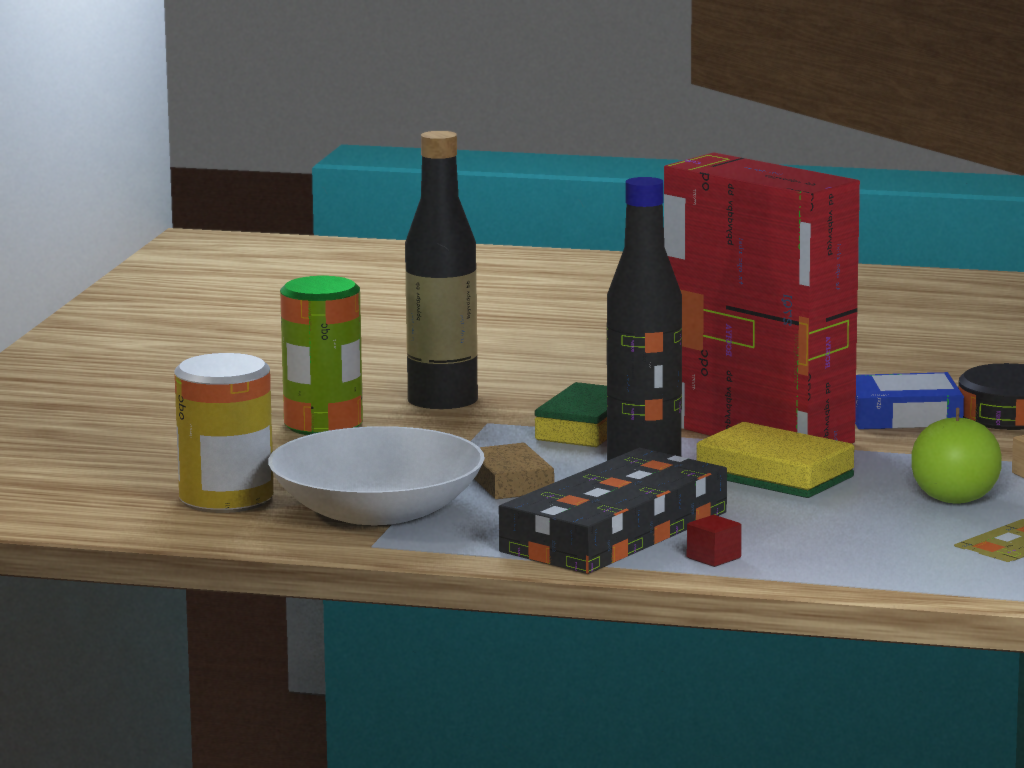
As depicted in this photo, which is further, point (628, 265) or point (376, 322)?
point (376, 322)

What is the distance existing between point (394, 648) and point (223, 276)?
90.7 cm

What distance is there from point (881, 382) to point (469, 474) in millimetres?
445

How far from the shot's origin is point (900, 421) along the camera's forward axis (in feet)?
9.812

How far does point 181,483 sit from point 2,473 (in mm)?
176

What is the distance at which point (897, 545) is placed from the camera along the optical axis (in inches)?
106.64

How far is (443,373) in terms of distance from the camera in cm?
304.8

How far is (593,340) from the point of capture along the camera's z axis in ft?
10.682

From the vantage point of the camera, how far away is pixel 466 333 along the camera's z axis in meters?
3.047

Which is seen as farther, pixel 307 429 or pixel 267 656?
pixel 267 656

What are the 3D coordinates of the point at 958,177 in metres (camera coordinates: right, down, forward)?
(0.500, -0.231, 4.040)

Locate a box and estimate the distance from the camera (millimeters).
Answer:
[513, 471], 2821 millimeters

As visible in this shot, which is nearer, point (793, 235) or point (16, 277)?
point (793, 235)

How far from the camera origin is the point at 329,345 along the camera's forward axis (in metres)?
2.962

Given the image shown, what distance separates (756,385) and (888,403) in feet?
0.420

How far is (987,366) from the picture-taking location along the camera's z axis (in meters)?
3.041

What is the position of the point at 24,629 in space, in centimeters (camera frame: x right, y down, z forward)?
(-45.0, 22.7, 333.6)

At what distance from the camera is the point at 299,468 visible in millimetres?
2825
